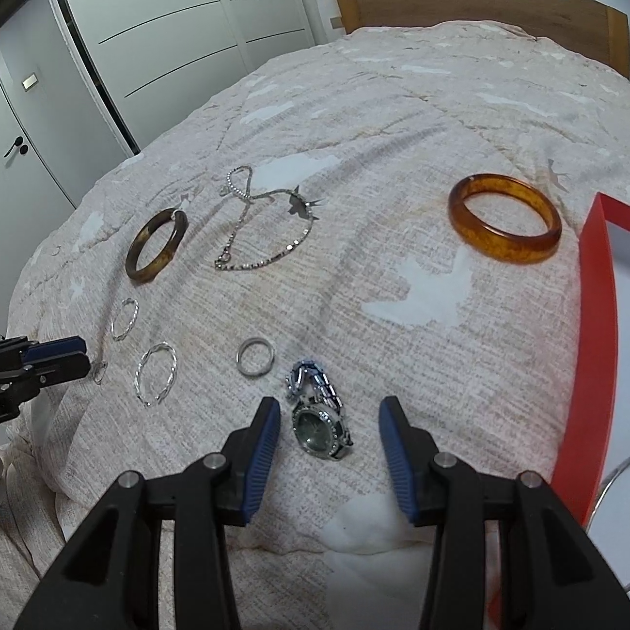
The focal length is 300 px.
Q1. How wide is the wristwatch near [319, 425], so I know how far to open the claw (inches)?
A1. 0.8 in

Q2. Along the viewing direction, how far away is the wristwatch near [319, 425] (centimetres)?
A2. 11.5 cm

